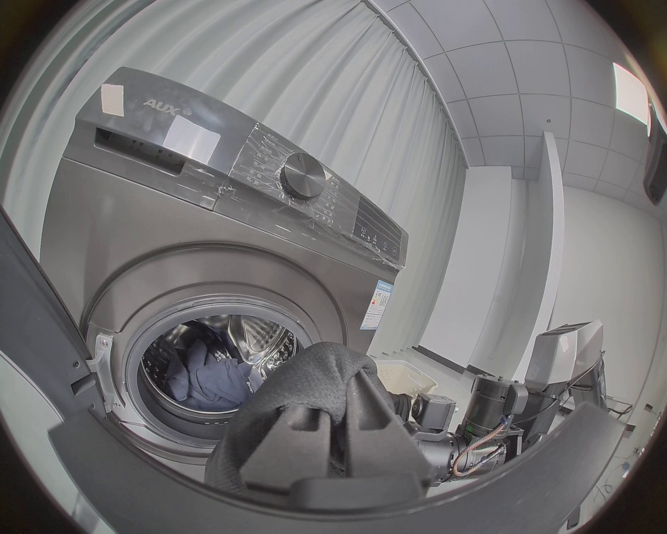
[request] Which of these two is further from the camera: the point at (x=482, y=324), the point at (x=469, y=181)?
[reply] point at (x=469, y=181)
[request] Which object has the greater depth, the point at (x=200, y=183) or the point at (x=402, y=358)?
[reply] point at (x=402, y=358)
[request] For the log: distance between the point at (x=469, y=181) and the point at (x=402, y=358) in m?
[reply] 2.80
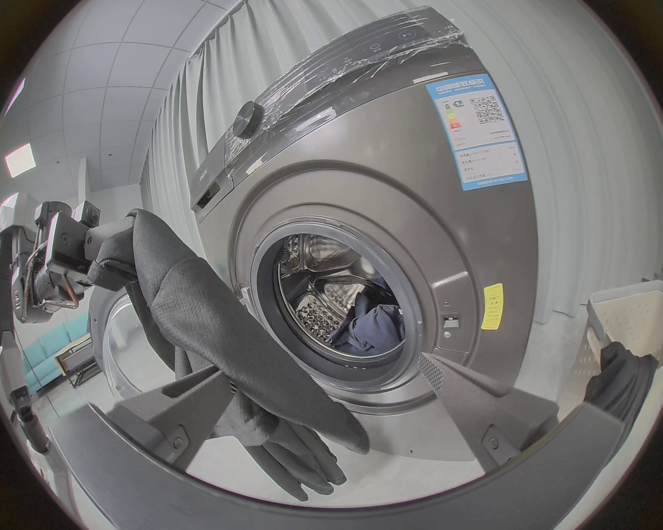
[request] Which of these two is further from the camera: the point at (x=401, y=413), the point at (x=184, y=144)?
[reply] point at (x=184, y=144)
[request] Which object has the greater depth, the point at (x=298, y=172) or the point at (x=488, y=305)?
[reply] point at (x=298, y=172)
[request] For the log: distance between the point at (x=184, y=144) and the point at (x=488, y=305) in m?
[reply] 1.88
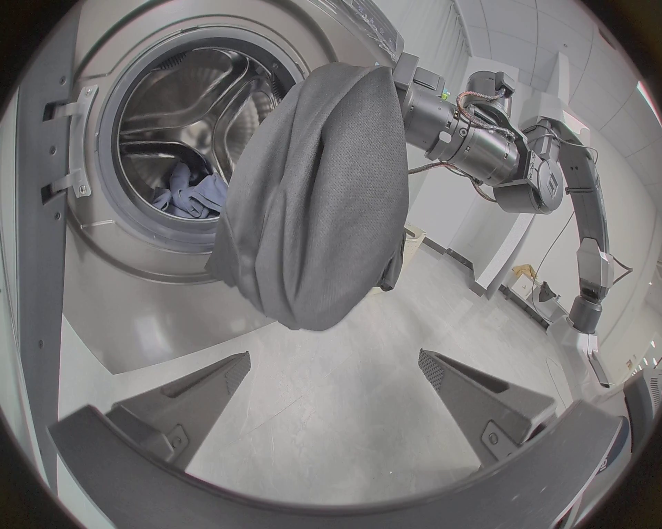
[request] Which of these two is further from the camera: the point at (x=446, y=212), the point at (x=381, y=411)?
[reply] point at (x=446, y=212)
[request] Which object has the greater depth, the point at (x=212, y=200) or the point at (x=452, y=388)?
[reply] point at (x=212, y=200)
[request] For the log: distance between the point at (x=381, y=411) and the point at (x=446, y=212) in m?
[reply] 2.40
